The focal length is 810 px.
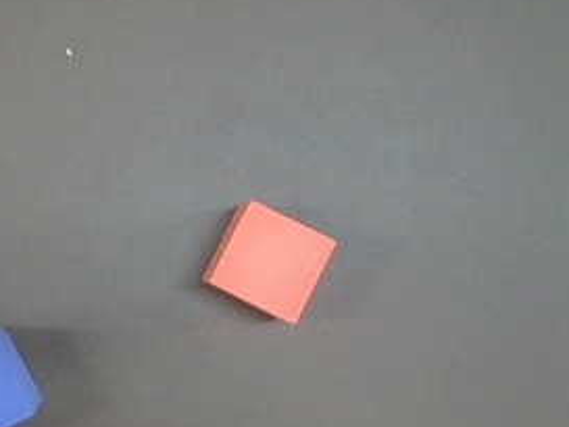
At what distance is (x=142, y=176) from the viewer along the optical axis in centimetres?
56.7

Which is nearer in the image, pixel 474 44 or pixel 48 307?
pixel 48 307

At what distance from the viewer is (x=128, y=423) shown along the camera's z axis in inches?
21.86

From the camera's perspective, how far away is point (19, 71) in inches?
21.87

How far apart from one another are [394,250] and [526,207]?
0.099 m

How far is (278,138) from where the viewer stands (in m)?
0.584

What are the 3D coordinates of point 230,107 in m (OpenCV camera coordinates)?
(-0.040, -0.074, 0.580)

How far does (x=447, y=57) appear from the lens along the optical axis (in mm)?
607

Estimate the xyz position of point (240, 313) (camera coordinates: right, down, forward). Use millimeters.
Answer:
(-32, 71, 573)

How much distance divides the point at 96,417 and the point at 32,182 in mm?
173

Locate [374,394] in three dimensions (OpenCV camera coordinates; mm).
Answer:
(63, 131, 586)

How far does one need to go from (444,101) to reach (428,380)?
199 mm

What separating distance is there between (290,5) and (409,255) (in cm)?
19.5

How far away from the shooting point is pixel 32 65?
0.557 m

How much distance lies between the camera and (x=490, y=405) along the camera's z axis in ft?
1.970

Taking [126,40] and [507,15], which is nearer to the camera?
[126,40]

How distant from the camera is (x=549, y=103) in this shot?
2.028 ft

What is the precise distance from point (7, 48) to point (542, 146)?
385mm

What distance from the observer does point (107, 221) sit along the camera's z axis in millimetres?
561
